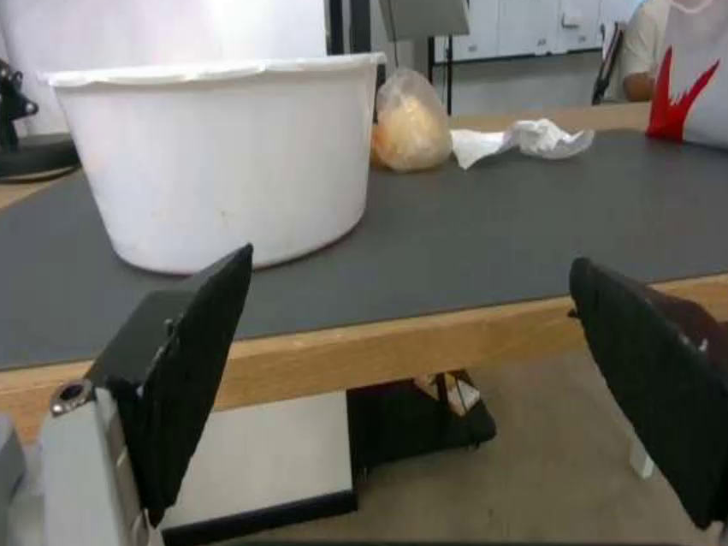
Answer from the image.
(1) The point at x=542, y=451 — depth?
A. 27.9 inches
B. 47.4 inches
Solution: B. 47.4 inches
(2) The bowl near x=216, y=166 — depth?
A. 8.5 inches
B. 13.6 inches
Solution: A. 8.5 inches
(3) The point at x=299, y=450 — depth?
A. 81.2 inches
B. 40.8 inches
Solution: B. 40.8 inches
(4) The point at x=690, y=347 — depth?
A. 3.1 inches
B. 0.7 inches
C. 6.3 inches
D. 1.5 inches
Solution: A. 3.1 inches
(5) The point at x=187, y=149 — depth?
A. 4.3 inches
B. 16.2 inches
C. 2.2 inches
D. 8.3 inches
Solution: D. 8.3 inches
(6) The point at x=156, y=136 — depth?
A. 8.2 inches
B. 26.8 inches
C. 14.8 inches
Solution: A. 8.2 inches
